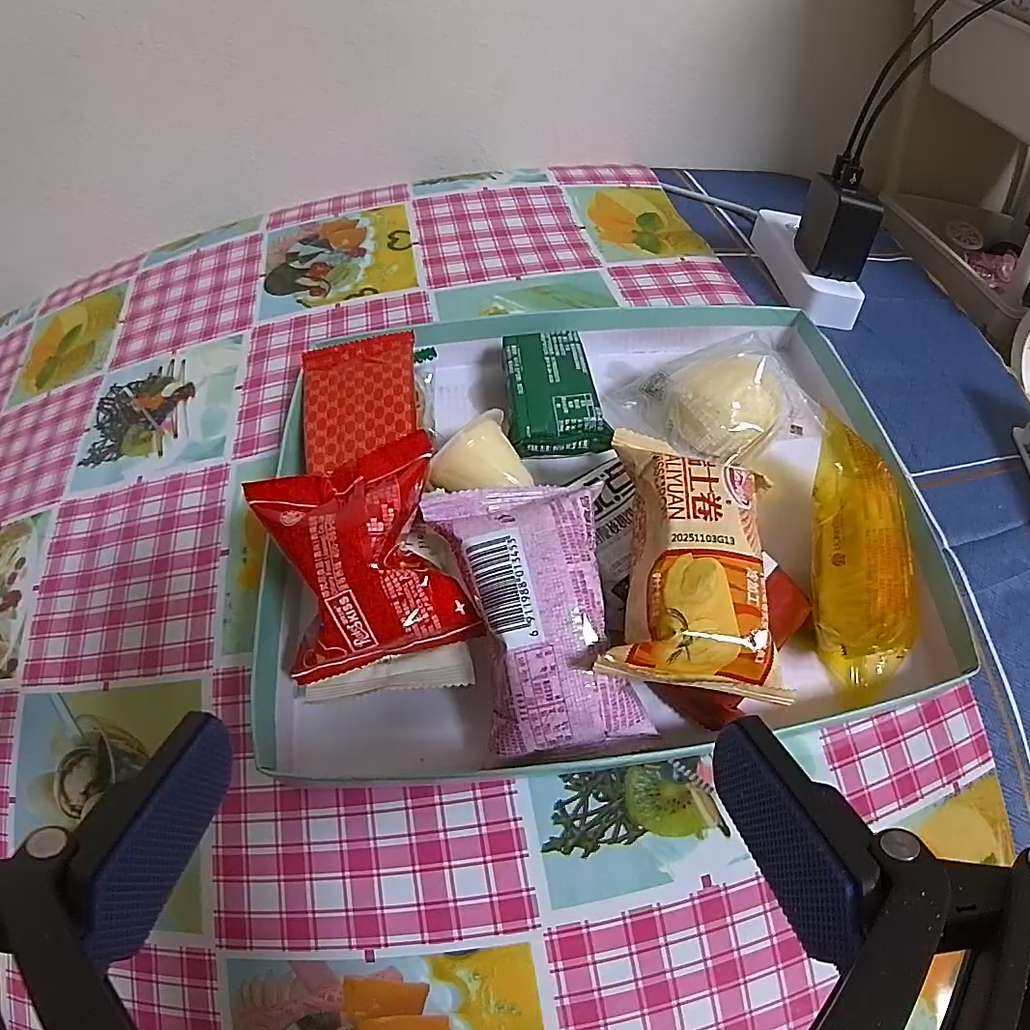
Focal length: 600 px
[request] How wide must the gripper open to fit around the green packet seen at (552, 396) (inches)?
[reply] ~1.7 in.
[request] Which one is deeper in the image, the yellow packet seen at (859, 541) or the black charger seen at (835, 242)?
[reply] The black charger.
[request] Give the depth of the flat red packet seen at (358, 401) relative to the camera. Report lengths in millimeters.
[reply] ~275 mm.
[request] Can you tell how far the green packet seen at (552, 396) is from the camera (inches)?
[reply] ~10.8 in.
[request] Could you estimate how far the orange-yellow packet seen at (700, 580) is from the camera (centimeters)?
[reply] ~17.4 cm.
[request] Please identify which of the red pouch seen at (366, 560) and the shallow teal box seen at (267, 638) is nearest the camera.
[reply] The red pouch.
